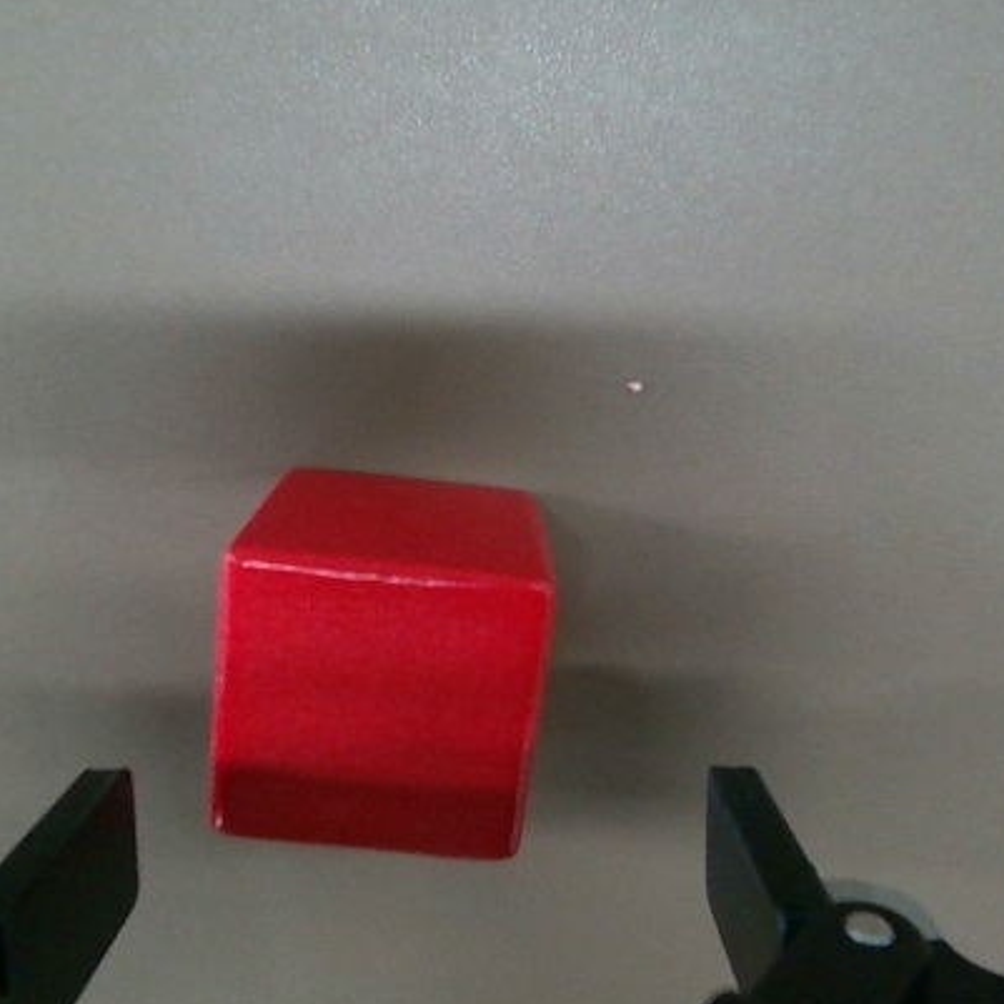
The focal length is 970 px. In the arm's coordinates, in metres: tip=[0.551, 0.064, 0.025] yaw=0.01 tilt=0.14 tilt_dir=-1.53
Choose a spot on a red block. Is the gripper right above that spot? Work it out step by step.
Red block: at (381, 657)
Where the gripper would land: (422, 790)
Gap right in the picture ≈ -0.005 m
Gap up in the picture ≈ 0.030 m
Picture right, in the arm's axes = (cos(yaw), sin(yaw)) = (cos(0.01), sin(0.01)) = (1.000, 0.010)
Picture up, in the arm's axes = (-sin(yaw), cos(yaw)) = (-0.010, 1.000)
Move = gap right × picture right + gap up × picture up = -0.005 × (1.000, 0.010) + 0.030 × (-0.010, 1.000) = (-0.005, 0.030) m
Goal = tip + move = (0.551, 0.064) + (-0.005, 0.030) = (0.546, 0.094) m
Length of the move = √((-0.005)² + 0.030²) = 0.030 m
Lined up (within 0.02 m)? 0.030 ≥ 0.02, so no
